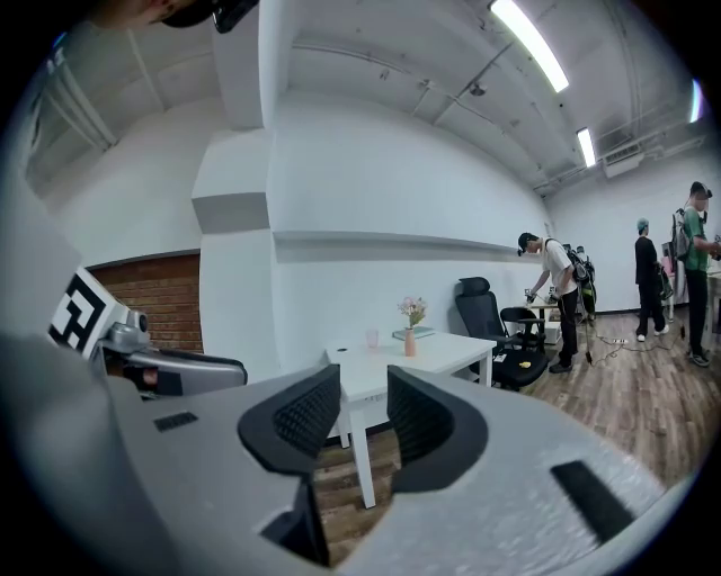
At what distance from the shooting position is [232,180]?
0.666 metres

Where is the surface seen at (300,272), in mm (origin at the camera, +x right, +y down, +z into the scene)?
(-401, -68, 1064)

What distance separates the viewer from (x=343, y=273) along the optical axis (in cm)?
115.2

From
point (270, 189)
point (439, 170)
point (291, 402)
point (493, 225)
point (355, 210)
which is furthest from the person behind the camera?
point (493, 225)

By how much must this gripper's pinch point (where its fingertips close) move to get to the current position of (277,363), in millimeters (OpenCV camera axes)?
(-430, 367, 672)

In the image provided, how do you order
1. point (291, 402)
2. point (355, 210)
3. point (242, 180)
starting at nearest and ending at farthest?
point (291, 402) < point (242, 180) < point (355, 210)

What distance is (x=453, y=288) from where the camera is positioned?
4.775ft

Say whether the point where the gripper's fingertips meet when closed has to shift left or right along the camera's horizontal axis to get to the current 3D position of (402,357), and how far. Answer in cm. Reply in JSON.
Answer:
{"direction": "right", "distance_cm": 20.7}

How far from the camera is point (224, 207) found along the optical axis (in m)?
0.697

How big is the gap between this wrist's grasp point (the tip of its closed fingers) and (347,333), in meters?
1.043

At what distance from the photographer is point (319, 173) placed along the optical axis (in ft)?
3.337

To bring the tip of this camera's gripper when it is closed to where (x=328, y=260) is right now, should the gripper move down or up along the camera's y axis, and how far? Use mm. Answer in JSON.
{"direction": "up", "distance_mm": 208}

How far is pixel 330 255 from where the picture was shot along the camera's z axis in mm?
1141

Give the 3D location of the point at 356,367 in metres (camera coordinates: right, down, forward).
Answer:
(-0.025, 0.379, 0.716)

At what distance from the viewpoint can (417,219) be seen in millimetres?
1220

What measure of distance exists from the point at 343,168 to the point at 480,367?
60.86 inches

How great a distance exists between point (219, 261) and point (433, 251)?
5.143 feet

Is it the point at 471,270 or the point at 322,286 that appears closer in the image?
the point at 322,286

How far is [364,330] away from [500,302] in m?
1.751

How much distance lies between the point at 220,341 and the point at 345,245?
3.169ft

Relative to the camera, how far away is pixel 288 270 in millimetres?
1042

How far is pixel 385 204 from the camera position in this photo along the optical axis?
45.14 inches

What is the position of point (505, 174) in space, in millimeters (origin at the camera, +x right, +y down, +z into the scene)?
(2412, -1828, 2053)

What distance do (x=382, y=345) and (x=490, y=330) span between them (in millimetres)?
1032

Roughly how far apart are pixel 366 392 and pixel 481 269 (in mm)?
1806

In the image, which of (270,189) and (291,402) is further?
(270,189)

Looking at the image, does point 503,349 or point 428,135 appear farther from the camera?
point 428,135
